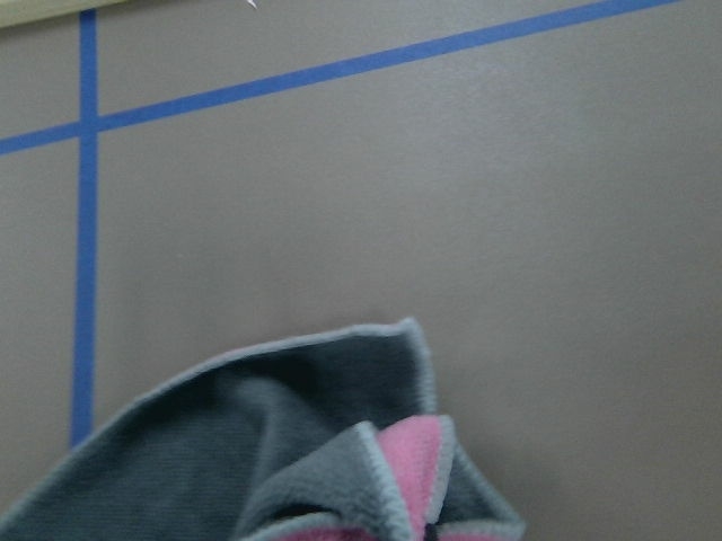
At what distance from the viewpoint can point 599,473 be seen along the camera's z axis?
199 millimetres

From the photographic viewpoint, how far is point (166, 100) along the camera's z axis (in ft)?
0.909

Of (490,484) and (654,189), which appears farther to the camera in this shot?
(654,189)

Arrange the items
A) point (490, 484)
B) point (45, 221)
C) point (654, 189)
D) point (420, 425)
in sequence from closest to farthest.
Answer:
point (420, 425) < point (490, 484) < point (654, 189) < point (45, 221)

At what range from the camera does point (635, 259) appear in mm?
223

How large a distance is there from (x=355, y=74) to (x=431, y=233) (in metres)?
0.097

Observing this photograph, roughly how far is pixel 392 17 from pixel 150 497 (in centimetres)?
25.9

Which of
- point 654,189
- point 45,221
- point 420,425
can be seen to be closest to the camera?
point 420,425

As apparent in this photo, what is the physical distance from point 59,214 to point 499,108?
0.225 metres

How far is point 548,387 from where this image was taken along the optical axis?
0.211m

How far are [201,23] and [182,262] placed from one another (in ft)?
0.465

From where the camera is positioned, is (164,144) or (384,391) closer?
(384,391)

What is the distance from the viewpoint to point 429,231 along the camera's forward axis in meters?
0.238

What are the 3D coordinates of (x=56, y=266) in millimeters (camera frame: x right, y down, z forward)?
(-148, -1, 253)

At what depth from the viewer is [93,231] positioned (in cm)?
25.7

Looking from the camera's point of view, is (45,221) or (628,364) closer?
(628,364)

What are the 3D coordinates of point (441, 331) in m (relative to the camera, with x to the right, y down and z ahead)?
(0.034, 0.027, 0.223)

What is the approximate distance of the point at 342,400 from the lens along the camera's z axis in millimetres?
219

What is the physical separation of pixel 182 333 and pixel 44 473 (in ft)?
0.265

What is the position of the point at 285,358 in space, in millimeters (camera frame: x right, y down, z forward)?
(-33, 39, 226)

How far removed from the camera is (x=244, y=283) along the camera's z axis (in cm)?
24.0

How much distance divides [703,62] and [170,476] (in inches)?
12.14

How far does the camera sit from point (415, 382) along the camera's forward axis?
21.6 cm
